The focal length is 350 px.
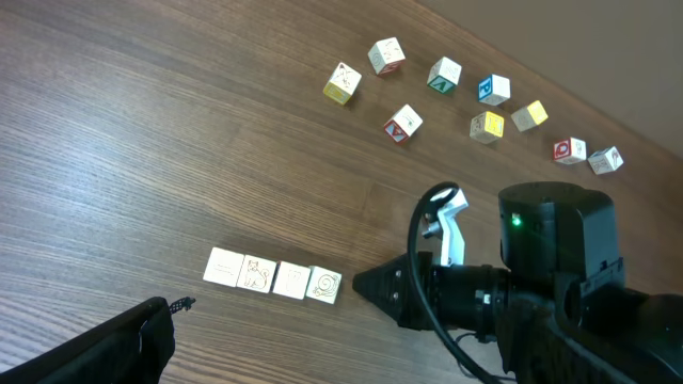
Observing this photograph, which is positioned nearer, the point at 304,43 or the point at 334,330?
the point at 334,330

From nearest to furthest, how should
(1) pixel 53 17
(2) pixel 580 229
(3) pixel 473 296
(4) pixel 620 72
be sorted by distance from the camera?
(2) pixel 580 229
(3) pixel 473 296
(1) pixel 53 17
(4) pixel 620 72

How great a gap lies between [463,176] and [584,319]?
0.256 meters

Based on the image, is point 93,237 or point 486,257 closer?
point 93,237

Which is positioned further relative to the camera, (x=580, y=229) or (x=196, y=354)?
(x=196, y=354)

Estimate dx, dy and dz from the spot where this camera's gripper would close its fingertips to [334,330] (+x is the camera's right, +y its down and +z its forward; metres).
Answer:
(-0.008, 0.111, 0.269)

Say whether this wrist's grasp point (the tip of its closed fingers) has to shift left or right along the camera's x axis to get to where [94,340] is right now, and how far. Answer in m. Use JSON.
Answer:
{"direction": "left", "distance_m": 0.048}

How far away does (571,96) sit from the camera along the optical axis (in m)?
0.566

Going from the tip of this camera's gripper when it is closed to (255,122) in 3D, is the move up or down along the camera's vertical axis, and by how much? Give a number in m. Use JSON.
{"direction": "up", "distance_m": 0.111}

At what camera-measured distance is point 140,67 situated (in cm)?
34.8

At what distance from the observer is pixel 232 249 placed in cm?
34.6

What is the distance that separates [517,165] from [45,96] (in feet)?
1.825

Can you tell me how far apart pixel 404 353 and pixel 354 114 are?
28.3 cm

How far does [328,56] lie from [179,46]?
16.6 centimetres

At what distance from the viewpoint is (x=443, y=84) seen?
0.456 metres

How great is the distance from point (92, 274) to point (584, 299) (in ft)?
1.270

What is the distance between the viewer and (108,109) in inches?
13.03

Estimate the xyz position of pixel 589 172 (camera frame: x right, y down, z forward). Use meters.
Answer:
(0.393, -0.033, 0.546)

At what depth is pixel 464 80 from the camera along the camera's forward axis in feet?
1.615

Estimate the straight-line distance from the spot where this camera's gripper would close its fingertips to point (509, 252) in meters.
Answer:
0.212

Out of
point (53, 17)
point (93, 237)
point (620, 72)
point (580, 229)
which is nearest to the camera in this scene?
point (580, 229)

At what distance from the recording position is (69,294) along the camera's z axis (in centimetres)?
29.4

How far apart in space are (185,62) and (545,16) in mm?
460

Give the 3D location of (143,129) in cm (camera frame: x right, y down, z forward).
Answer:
(-19.6, -6.2, 33.8)

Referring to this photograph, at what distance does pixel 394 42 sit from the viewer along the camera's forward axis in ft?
1.390

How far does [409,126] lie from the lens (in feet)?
1.341

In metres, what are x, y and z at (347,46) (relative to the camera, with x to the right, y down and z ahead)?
(0.006, -0.185, 0.436)
